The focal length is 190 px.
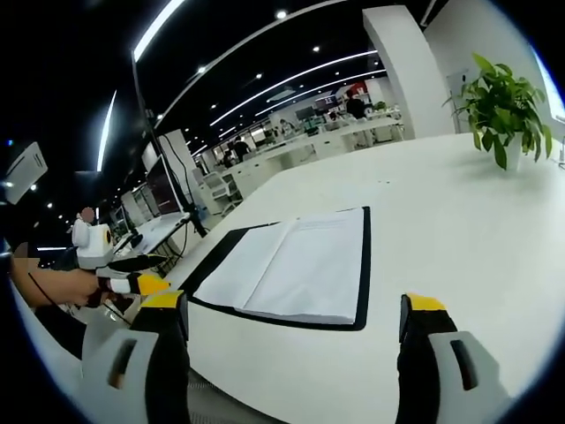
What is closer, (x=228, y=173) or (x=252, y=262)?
(x=252, y=262)

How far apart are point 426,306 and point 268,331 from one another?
244 millimetres

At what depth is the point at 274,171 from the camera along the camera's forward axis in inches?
115.68

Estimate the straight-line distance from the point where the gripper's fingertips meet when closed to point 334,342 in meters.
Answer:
0.132

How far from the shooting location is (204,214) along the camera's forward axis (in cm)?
367.6

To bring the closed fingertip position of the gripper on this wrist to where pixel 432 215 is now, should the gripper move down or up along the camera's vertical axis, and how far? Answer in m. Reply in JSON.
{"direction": "up", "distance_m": 0.062}

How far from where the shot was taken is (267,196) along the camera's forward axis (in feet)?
2.869

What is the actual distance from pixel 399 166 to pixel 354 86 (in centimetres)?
638.1

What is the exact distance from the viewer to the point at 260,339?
9.27 inches

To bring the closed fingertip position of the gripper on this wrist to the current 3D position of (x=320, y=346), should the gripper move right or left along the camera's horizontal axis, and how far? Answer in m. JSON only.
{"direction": "right", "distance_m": 0.036}

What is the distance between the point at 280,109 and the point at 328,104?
1.936m

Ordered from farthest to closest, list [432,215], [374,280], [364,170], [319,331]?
1. [364,170]
2. [432,215]
3. [374,280]
4. [319,331]

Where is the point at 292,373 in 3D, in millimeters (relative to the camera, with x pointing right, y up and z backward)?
(4, -197, -172)

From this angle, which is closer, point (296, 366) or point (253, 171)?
point (296, 366)

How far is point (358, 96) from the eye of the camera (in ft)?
16.709

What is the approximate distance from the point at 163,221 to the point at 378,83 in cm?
703.8

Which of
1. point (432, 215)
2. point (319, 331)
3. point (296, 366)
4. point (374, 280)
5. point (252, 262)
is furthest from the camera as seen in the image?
point (252, 262)

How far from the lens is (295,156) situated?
3655 millimetres

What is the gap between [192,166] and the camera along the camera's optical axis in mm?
3981

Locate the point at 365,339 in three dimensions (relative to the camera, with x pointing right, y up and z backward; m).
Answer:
(0.093, -0.153, -0.180)

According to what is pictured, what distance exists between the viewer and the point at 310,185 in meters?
0.768

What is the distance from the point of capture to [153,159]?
3449 mm

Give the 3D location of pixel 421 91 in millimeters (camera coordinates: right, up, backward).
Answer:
(1816, 1718, -1646)

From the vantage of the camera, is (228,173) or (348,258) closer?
(348,258)

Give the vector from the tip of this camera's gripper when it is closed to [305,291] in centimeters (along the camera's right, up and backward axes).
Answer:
(2.0, -5.8, -15.5)

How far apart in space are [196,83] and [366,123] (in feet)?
10.374

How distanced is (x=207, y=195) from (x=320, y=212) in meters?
3.318
